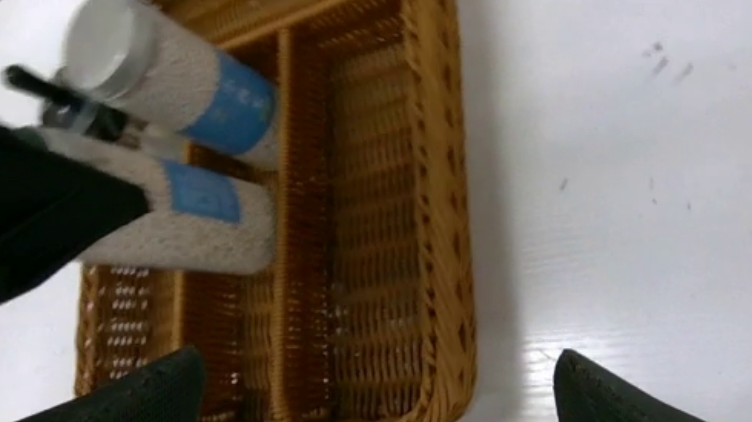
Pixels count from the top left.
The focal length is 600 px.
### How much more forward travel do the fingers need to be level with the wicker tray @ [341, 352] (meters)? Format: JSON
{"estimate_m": 0.133}

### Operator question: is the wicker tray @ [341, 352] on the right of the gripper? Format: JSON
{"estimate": false}

